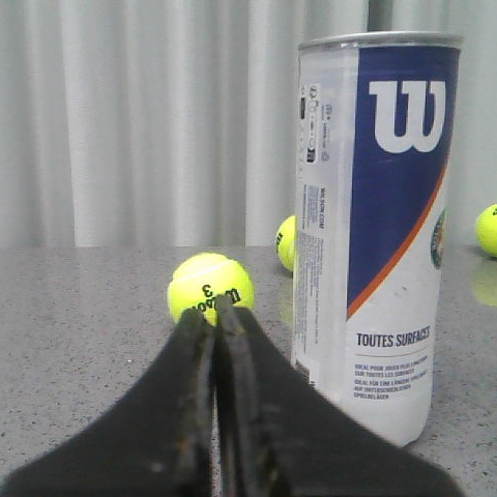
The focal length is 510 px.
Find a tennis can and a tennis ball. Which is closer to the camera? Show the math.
Tennis can: pixel (376, 98), depth ≈ 22.2 cm
Tennis ball: pixel (208, 274), depth ≈ 37.8 cm
Compare the depths: 22.2 < 37.8
Closer: tennis can
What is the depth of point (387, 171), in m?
0.228
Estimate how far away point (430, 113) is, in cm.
22.3
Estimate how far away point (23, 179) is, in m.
0.659
